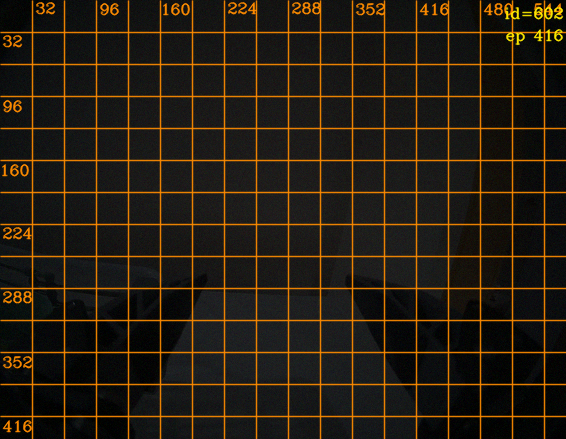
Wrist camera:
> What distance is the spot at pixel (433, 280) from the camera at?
66.7 centimetres.
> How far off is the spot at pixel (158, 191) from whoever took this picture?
88.3 centimetres.
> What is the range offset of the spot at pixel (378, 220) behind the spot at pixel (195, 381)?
53.1 centimetres.
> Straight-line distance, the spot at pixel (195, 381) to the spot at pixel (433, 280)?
75.6 centimetres.
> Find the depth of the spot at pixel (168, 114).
83.1 centimetres.
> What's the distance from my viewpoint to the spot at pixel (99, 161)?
79.6 centimetres.
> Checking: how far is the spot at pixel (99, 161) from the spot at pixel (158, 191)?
27.5 centimetres.
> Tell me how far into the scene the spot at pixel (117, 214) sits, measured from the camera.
85.6 centimetres.
